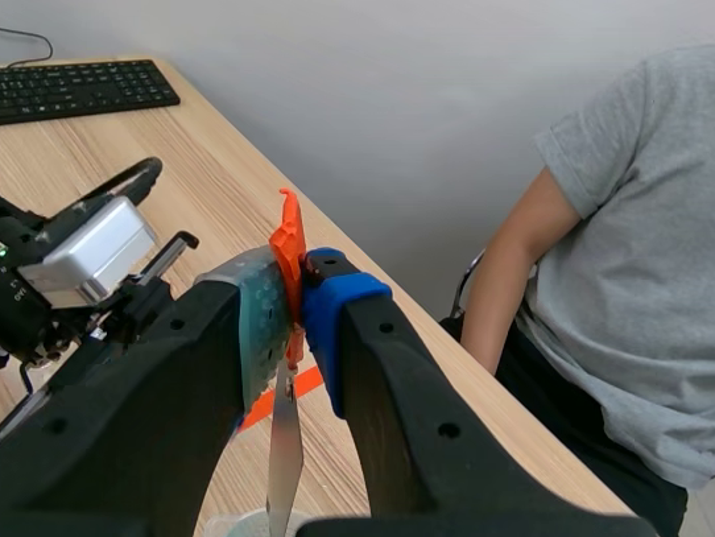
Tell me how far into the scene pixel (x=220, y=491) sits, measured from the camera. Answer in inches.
Maybe 16.1 inches.
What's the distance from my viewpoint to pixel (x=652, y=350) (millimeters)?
Roughly 701 millimeters from the viewpoint.
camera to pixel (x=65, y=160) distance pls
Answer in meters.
Maybe 0.624 meters.
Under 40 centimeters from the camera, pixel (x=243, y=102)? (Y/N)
N
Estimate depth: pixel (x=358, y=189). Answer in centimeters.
Close to 104.2 centimeters.
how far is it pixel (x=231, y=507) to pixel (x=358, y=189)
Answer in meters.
About 0.734 meters apart.
